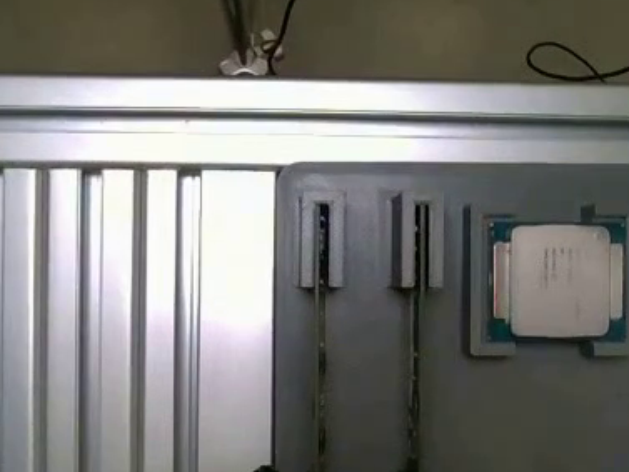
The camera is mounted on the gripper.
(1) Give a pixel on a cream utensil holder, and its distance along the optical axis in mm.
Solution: I don't see any cream utensil holder in this image.
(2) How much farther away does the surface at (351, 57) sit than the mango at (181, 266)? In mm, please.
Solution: The camera can't see the mango from here.
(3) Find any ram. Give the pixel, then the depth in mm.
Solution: (322, 377), 252mm
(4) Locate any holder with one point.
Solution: (531, 462)
